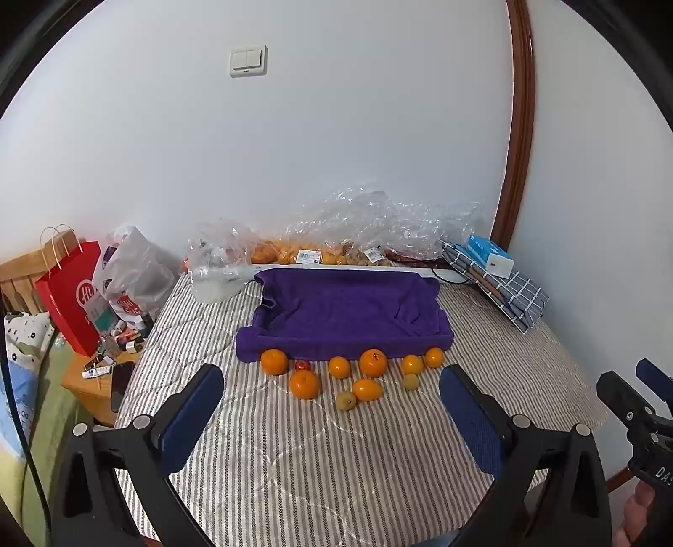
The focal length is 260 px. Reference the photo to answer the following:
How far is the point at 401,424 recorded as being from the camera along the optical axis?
0.306 meters

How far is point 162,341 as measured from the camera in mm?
392

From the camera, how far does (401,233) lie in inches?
25.74

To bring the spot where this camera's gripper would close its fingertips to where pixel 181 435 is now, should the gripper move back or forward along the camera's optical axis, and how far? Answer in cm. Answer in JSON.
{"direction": "back", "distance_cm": 6.4}

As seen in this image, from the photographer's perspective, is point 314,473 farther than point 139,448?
Yes

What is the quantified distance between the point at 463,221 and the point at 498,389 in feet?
1.711

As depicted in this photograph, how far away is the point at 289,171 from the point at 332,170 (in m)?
0.109

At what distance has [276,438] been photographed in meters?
0.281

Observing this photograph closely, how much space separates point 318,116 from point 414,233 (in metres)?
0.392

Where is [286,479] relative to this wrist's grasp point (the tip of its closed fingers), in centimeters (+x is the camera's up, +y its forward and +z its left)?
(-18.2, 10.7, 5.2)

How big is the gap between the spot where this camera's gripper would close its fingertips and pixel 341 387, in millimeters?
249

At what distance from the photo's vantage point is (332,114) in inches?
20.54

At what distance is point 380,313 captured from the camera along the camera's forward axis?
492 mm

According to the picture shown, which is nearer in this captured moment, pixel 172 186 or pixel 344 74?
pixel 344 74

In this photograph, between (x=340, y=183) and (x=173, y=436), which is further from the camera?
(x=340, y=183)

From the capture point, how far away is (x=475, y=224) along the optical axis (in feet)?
2.426

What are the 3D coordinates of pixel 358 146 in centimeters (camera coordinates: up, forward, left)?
(36.6, 57.8, -6.6)

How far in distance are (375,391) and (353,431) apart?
6.4 centimetres

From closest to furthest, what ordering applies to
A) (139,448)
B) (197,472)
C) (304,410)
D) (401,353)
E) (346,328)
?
(139,448), (197,472), (304,410), (401,353), (346,328)

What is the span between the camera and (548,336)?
1.487 feet

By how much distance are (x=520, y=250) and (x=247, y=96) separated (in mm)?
907

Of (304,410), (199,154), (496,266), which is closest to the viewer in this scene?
(304,410)

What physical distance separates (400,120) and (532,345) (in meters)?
0.626

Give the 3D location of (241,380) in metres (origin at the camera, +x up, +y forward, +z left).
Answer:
(-0.132, 0.353, 0.136)

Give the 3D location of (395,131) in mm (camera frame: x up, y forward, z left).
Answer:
(412, 562, -162)

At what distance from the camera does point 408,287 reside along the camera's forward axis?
54.2 centimetres

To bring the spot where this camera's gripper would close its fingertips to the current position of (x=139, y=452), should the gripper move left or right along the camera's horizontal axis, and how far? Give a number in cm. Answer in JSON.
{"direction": "left", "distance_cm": 5.6}
